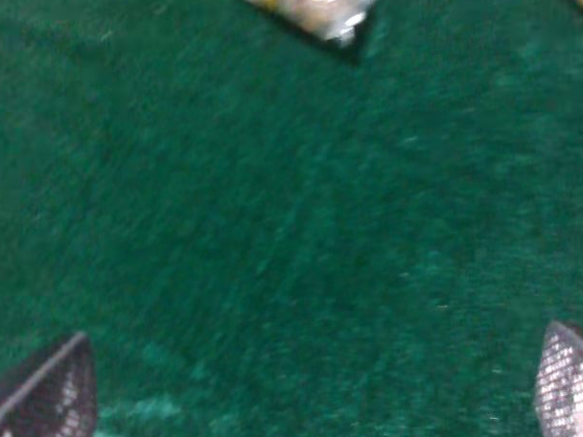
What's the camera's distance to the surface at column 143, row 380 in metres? 0.317 metres
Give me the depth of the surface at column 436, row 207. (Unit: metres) 0.333 metres
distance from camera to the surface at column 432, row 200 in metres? 0.334 metres
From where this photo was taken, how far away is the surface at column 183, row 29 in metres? 0.357 metres
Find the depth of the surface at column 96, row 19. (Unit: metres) 0.358 metres
